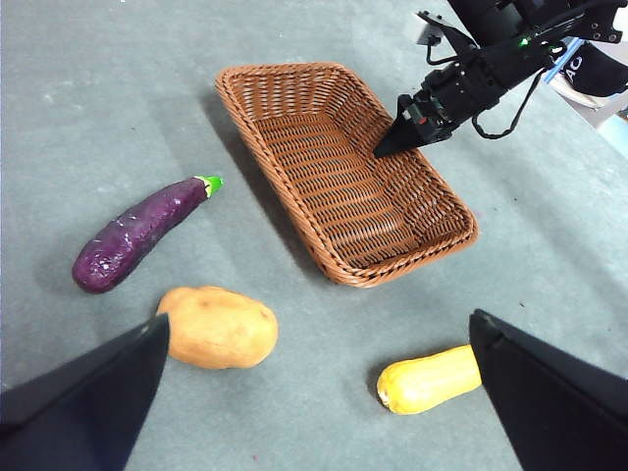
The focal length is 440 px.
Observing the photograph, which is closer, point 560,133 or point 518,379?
point 518,379

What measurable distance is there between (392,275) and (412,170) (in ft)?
0.545

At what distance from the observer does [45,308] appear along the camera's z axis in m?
0.342

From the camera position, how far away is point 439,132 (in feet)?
1.524

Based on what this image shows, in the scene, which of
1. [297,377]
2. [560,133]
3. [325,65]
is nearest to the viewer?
[297,377]

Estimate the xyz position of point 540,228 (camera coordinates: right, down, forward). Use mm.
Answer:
(301, -11, 617)

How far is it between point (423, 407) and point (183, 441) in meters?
0.188

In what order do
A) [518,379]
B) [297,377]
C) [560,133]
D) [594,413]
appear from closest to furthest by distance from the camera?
[594,413] → [518,379] → [297,377] → [560,133]

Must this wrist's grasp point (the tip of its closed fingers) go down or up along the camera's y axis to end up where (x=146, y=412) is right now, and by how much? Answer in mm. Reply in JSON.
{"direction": "down", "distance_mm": 19}

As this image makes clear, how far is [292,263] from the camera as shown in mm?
444

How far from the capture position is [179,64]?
565mm

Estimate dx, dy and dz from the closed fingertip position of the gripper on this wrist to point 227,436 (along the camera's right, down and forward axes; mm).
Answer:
(-70, 121, 199)

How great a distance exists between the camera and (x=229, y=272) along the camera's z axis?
0.414 m

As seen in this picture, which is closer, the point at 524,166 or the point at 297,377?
the point at 297,377

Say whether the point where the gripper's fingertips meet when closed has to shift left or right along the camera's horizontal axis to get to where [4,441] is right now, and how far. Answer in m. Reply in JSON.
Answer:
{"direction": "left", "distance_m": 0.051}

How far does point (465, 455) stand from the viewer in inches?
15.17

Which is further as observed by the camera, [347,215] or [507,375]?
[347,215]

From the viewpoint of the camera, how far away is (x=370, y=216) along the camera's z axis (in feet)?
1.661

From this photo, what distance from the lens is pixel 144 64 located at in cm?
54.3

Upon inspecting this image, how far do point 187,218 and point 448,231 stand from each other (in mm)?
274

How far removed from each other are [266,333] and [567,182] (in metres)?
0.596

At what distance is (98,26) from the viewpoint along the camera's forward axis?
0.553m

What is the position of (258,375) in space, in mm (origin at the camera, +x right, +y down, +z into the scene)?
(-52, 114, 366)

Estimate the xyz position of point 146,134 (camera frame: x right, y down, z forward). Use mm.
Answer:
(-187, -109, 478)

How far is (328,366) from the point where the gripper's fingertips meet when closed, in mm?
273

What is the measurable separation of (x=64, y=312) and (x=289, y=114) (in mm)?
345

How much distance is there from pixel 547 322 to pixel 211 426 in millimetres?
387
